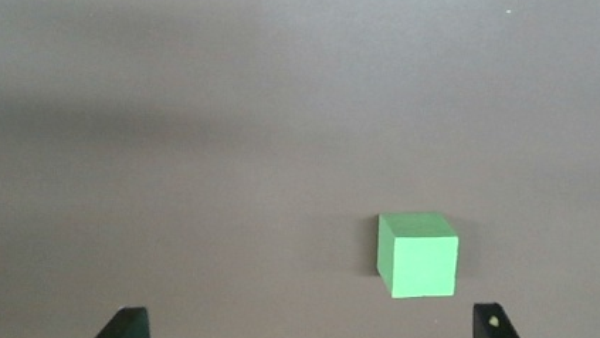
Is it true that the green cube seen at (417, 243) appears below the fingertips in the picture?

No.

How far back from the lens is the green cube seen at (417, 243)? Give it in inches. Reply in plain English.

The camera is 19.4 in from the green cube seen at (417, 243).

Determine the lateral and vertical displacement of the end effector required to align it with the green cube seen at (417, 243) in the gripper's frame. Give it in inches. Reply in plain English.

In the gripper's frame, pointing the fingers straight at the green cube seen at (417, 243) calls for a shift of 3.0 in to the right and 3.8 in down.

